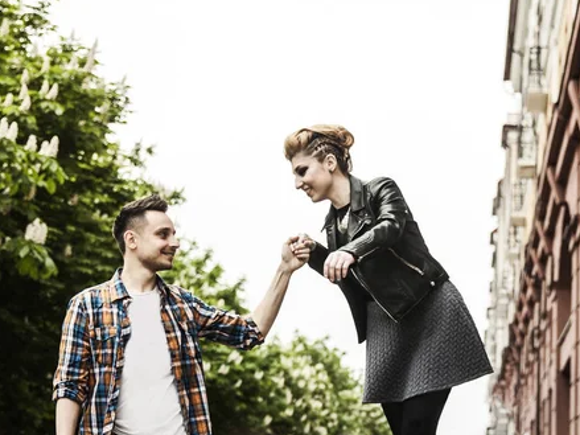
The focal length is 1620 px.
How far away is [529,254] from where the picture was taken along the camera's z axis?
3560 cm

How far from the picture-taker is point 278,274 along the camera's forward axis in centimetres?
704

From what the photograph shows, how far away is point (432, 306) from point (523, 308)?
3495cm

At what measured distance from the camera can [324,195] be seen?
6.73 metres

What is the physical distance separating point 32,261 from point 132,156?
1266cm

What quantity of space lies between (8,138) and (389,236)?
14723mm

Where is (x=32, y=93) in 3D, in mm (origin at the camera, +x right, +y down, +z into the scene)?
(-3985, -1921, 25126)

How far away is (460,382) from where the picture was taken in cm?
654

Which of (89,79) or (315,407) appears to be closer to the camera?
(89,79)

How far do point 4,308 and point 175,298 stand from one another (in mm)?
16884

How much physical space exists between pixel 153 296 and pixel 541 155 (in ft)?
86.5

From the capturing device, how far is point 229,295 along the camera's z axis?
47948mm

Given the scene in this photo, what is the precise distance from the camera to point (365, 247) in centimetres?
640

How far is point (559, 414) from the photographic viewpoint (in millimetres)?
28092

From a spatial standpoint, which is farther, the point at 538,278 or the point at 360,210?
the point at 538,278

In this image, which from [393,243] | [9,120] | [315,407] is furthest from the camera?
[315,407]

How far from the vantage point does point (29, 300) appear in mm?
24566

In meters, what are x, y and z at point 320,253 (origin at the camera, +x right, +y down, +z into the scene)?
(0.13, 0.15, 6.85)

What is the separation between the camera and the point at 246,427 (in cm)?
4804

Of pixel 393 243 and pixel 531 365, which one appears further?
pixel 531 365

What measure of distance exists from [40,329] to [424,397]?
756 inches

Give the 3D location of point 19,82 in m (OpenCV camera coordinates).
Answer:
(-4.18, -2.08, 25.10)

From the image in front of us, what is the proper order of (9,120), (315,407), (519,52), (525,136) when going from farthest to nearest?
(315,407) > (519,52) > (525,136) > (9,120)
